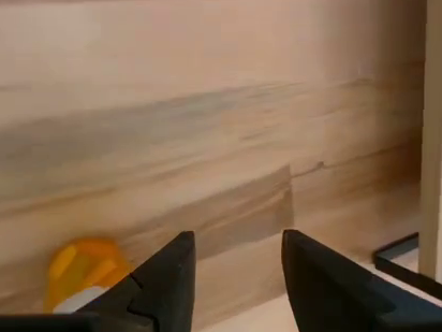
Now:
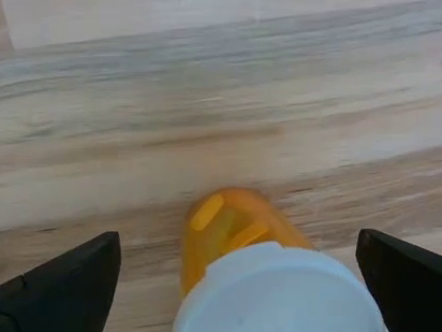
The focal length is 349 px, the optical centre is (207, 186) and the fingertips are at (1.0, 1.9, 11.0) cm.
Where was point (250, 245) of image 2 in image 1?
[100, 281]
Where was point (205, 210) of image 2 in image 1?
[61, 258]
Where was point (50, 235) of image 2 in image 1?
out of view
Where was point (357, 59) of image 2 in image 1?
[168, 134]
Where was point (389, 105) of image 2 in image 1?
[196, 163]
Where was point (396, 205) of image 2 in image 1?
[212, 232]
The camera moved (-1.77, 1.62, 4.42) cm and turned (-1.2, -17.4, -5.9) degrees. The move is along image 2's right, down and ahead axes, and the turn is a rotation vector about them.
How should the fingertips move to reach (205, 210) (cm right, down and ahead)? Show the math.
Match in image 1: (61, 258)
Lens distortion: small
Without the rotation = (61, 258) rotated by (1.2, 17.4, 5.9) degrees = (169, 236)
Parallax in x = 169 - 205 = -36 px
Pixels from centre = 169 - 207 = -38 px
Depth = (focal length * move right - pixels from centre * move ahead) / parallax = (349 * (-1.77) - (-38) * 4.42) / (-36) = (-617.73 - (-167.96)) / (-36) = -449.77 / (-36) = 12.5 cm
Right of the camera = (x - centre x) * depth / focal length = (205 - 207) * 12.5 / 349 = -0.1 cm
Down from the camera = (y - centre y) * depth / focal length = (210 - 186) * 12.5 / 349 = 0.9 cm
From the fingertips = (right, down, depth) - fingertips = (-0.1, 0.9, 12.5) - (1.0, 1.9, 11.0) = (-1.1, -1.0, 1.5) cm
Would closing now pinch that exact spot? no
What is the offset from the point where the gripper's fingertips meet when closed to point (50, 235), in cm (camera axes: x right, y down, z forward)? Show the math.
Match in image 1: out of view, so can't triangulate
Estimated depth ≈ 12.7 cm
Right of the camera = (x - centre x) * depth / focal length = (50 - 207) * 12.7 / 349 = -5.7 cm
Down from the camera = (y - centre y) * depth / focal length = (235 - 186) * 12.7 / 349 = 1.8 cm
From the fingertips = (right, down, depth) - fingertips = (-5.7, 1.8, 12.7) - (1.0, 1.9, 11.0) = (-6.7, -0.1, 1.7) cm
Would closing now pinch that exact spot? no
